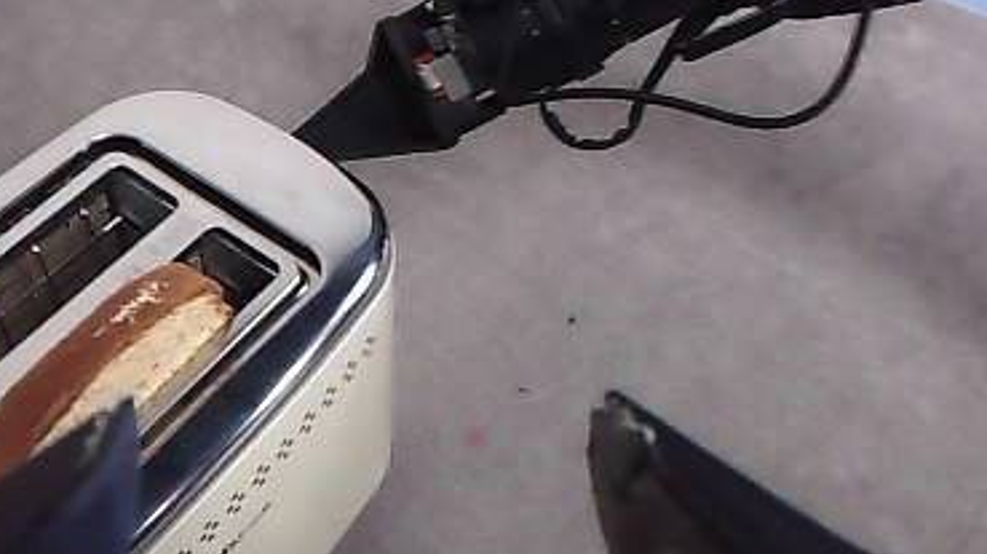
> Can you tell me which way the gripper should slide sideways to avoid the bread at (167,317)?
Right.
> Would advancing the gripper 10 centimeters along its pointing direction leave the fingertips short of the point level with the bread at (167,317)?
Yes.
